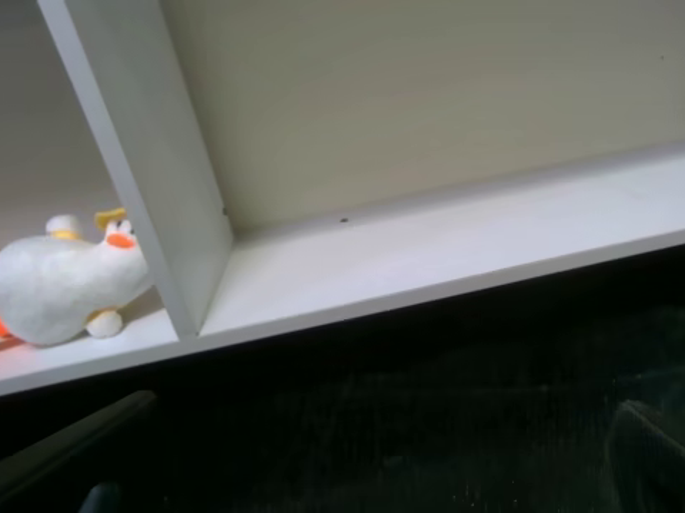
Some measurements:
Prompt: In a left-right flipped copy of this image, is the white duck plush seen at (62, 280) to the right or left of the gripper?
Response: right

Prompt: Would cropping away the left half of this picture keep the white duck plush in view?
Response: no

